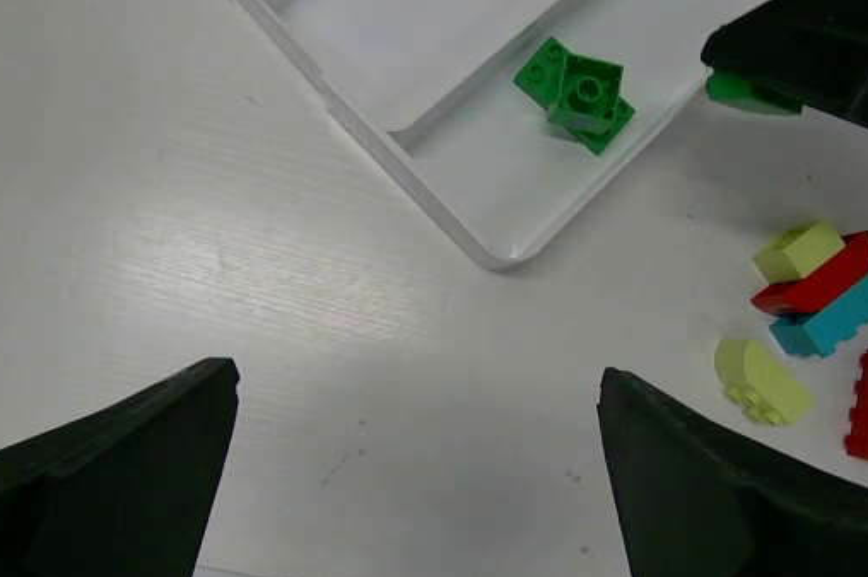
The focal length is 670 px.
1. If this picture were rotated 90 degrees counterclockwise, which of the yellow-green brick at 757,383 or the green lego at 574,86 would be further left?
The green lego.
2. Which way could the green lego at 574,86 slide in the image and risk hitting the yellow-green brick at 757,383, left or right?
Right.
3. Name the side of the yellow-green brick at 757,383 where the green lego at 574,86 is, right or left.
Left.
